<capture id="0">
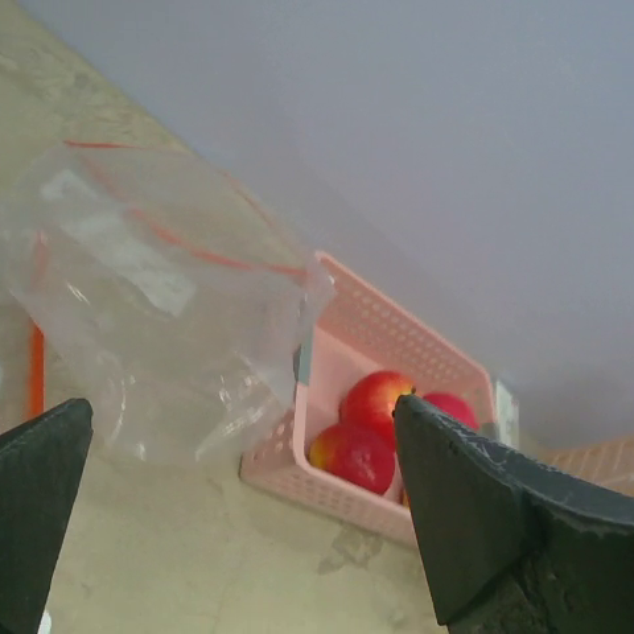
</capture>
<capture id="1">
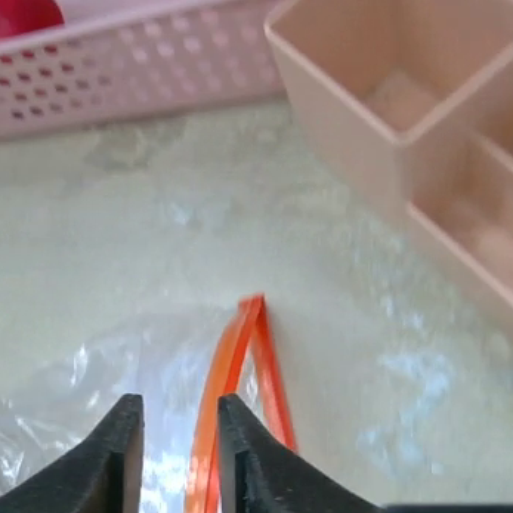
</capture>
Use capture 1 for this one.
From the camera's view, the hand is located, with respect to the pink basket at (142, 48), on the right.
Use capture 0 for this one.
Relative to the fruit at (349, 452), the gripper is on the left.
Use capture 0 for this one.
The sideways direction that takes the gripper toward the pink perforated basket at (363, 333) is right.
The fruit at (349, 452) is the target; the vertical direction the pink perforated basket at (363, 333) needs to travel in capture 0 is down.
